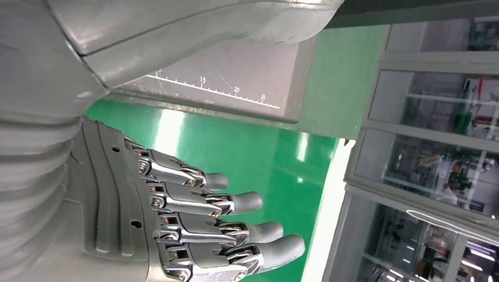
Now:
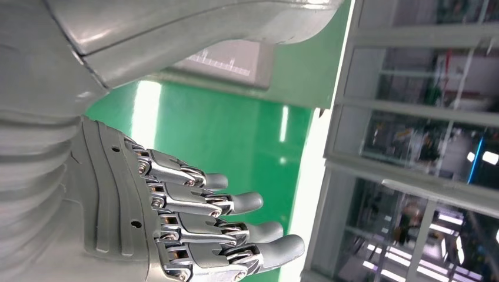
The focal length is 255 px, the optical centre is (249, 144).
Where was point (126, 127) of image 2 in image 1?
hidden
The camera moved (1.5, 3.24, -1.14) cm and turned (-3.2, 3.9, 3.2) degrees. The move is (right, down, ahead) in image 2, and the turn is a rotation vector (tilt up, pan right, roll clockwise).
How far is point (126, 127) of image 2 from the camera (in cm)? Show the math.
Match in image 1: hidden, so can't triangulate
Estimated depth ≈ 32.2 cm
